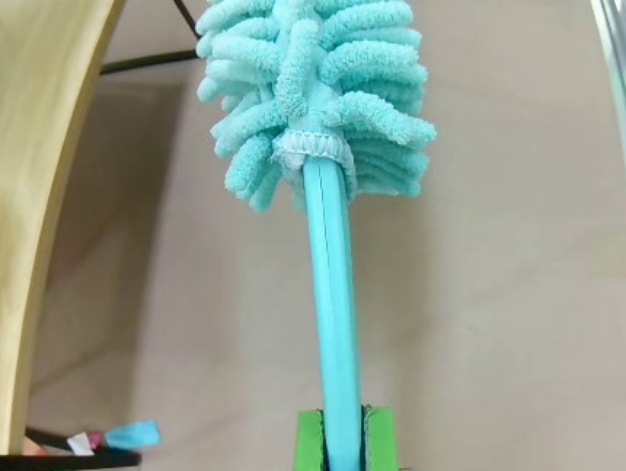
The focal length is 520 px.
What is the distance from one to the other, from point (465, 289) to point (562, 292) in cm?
7.8

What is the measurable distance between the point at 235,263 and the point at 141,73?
10.27 inches

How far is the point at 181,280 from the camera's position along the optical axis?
44.3 centimetres

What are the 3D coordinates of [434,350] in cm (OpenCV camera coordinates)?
(9.1, 8.4, 37.9)

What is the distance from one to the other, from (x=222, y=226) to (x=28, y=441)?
0.906ft

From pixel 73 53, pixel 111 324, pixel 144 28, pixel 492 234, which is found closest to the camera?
pixel 73 53

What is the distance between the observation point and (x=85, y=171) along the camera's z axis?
1.687 feet

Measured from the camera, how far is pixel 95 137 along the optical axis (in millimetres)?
528

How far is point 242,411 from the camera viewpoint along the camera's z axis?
1.286 feet

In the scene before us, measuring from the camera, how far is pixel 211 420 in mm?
394

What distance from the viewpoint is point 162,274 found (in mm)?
450

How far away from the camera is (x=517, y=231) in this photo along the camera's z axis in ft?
1.305

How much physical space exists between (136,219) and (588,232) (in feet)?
1.304

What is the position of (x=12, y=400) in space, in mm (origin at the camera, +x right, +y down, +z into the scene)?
(-177, 91, 263)

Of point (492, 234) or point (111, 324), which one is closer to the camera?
point (492, 234)

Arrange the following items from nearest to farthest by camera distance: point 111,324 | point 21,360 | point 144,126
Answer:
point 21,360 < point 111,324 < point 144,126

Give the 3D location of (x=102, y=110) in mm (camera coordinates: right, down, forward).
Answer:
(-230, -142, 541)

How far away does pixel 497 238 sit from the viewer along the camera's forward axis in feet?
1.308

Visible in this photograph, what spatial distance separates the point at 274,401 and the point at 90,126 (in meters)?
0.360

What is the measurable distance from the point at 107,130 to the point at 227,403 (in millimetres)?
317

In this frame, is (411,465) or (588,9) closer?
(411,465)

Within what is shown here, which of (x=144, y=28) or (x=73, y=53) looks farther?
(x=144, y=28)

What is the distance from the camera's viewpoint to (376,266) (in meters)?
0.411
